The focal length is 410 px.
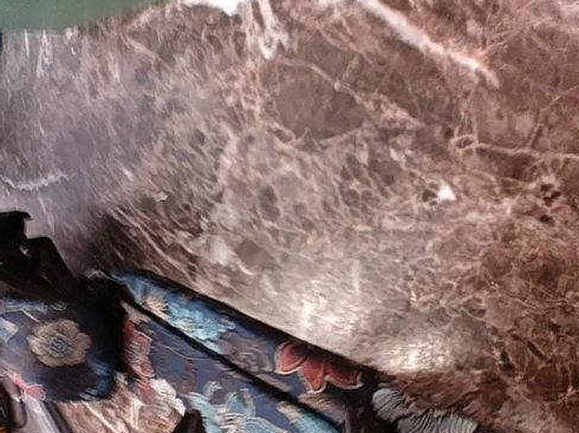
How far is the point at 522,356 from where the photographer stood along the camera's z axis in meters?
0.07

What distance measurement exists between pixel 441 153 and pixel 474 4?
1.36 inches

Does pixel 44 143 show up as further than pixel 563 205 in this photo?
Yes

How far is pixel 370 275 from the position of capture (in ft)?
0.32

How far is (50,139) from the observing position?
0.827 ft

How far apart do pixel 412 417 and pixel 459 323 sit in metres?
0.03

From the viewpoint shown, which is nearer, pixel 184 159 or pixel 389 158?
pixel 389 158

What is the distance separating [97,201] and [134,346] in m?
0.08

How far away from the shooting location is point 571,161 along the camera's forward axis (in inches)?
2.55

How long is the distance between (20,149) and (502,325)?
39.4 centimetres

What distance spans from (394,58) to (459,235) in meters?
0.04

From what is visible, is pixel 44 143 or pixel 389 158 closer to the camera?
pixel 389 158

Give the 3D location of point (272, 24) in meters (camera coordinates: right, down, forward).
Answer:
(-0.005, -0.057, 0.110)

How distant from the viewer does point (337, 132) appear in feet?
0.33

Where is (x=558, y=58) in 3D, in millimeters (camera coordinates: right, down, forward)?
(53, -31, 64)

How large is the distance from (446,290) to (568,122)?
0.146ft

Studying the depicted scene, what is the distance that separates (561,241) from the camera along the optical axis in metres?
0.07

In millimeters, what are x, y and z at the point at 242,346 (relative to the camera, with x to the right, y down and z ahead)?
(-15, 42, 124)

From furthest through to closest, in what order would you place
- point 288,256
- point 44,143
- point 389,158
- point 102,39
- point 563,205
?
point 44,143, point 102,39, point 288,256, point 389,158, point 563,205

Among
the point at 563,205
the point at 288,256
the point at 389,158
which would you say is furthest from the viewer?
the point at 288,256

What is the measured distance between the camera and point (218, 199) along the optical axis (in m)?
0.13

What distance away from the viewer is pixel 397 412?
92 mm

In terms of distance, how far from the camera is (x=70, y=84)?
0.22 m
